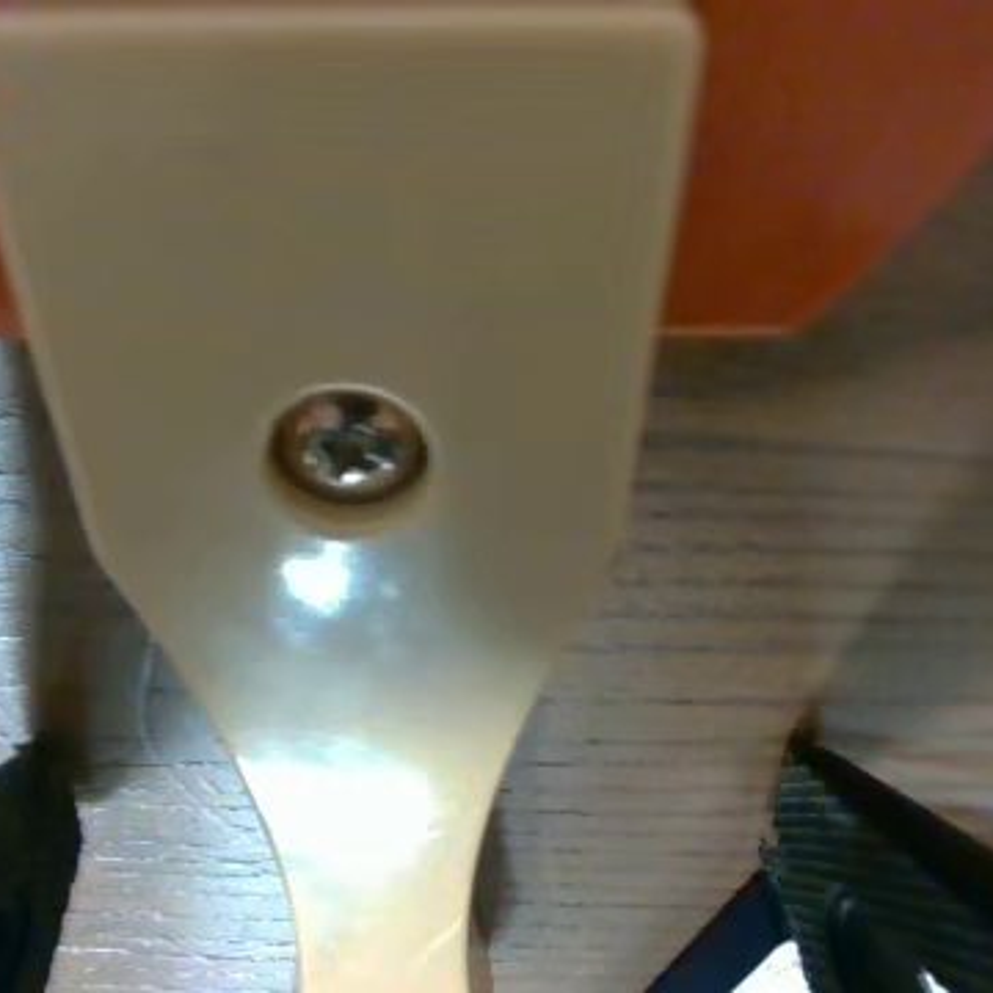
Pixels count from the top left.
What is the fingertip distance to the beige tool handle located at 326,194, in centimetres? 7.2 centimetres
